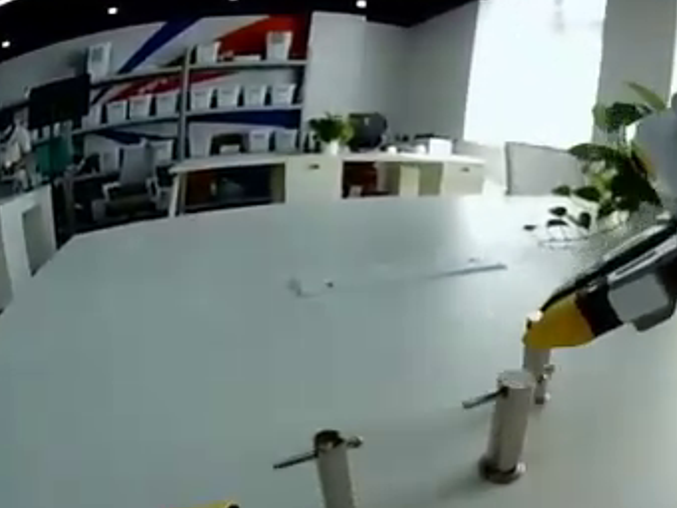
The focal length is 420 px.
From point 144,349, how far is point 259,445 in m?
0.185

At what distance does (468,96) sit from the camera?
4259 millimetres

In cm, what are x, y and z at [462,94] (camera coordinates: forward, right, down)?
(436.3, 126.9, -181.9)

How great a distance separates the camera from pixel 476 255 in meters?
0.618

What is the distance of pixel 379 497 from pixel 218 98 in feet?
16.772

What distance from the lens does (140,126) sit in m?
4.520

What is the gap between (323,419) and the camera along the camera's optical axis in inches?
10.43

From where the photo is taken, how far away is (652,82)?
204.1cm

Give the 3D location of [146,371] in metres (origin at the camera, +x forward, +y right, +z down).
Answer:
(0.329, -0.171, 0.089)

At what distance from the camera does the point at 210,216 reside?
96.4 centimetres

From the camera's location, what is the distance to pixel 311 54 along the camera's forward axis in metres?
5.065

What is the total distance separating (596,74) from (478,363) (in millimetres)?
3331

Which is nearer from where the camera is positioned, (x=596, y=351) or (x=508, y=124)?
(x=596, y=351)

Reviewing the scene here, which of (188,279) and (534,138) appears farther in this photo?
(534,138)

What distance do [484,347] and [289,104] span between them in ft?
16.506

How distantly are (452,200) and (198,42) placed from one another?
4990 millimetres

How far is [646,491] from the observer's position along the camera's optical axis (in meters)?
0.166

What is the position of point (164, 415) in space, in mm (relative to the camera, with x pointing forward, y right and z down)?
(272, -132, 106)

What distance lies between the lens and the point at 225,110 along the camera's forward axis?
4.692 m

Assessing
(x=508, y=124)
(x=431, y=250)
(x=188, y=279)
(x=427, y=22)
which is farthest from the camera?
(x=427, y=22)

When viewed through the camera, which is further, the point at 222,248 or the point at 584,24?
the point at 584,24

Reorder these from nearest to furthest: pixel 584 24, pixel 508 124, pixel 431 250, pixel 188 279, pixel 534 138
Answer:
pixel 188 279, pixel 431 250, pixel 584 24, pixel 534 138, pixel 508 124

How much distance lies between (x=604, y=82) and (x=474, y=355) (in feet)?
9.852
